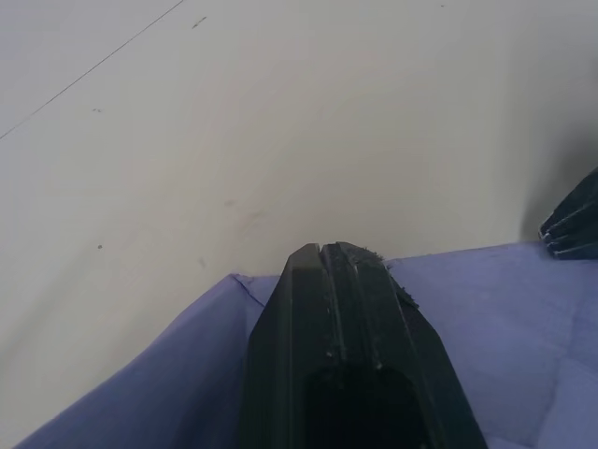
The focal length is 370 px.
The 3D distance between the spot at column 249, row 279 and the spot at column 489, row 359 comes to 63 millimeters.
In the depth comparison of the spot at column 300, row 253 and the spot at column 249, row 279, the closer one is the spot at column 300, row 253.
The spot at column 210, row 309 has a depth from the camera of 96 millimeters.
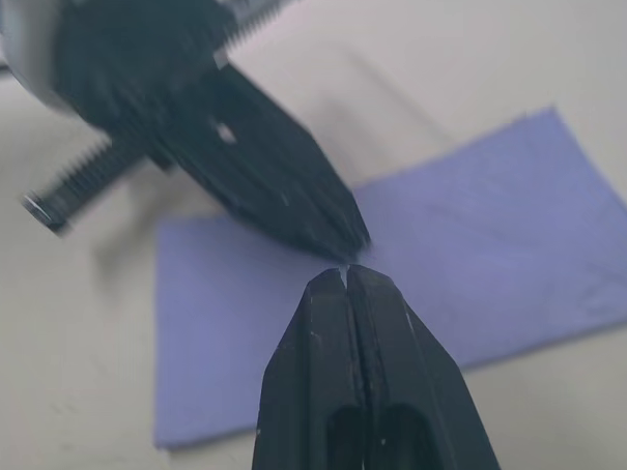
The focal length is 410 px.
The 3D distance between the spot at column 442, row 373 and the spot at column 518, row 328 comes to 54 millimeters.
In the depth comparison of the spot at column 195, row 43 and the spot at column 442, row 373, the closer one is the spot at column 442, row 373.
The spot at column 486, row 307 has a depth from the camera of 109 millimeters.
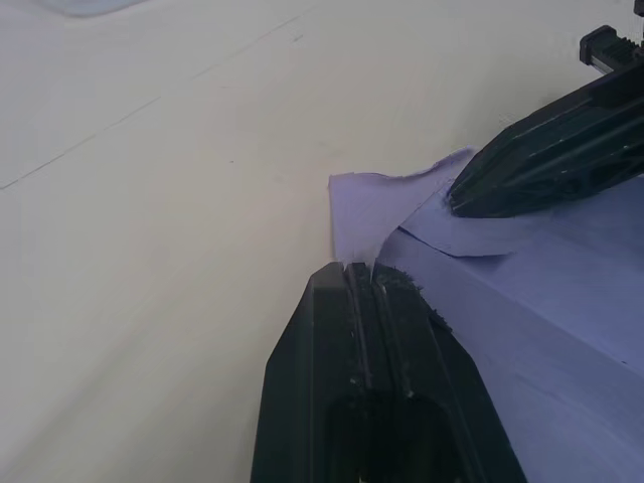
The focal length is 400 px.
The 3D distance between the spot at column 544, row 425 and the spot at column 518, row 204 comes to 71 millimeters.
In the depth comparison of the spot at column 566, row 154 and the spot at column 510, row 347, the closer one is the spot at column 510, row 347.
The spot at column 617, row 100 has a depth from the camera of 123 millimeters.
